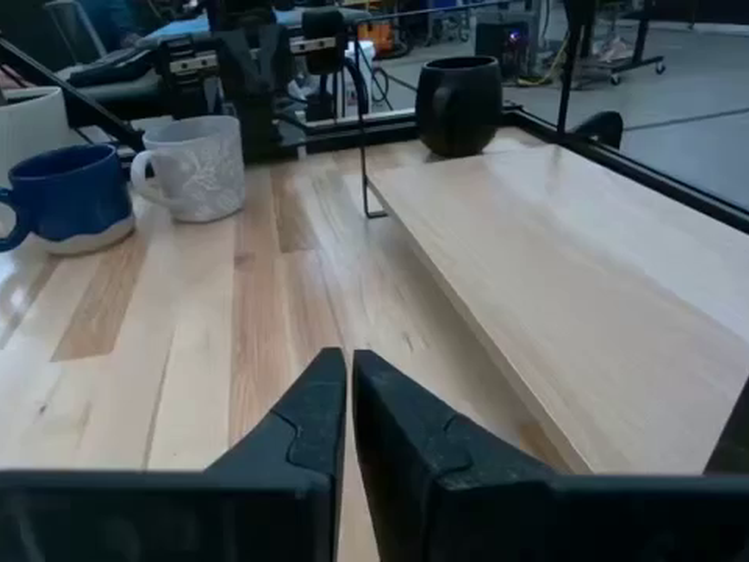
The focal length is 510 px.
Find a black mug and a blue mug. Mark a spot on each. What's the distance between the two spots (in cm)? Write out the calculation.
Black mug: at (459, 92), depth ≈ 56.6 cm
Blue mug: at (67, 197), depth ≈ 50.5 cm
Gap in the image plane ≈ 43.2 cm
Depth gap = 56.6 - 50.5 = 6.1 cm
Distance = sqrt(gap in the image plane^2 + depth gap^2) = sqrt(43.2^2 + 6.1^2) = 43.6 cm
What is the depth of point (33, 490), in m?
0.034
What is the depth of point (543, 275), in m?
0.317
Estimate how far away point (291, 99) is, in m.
0.737
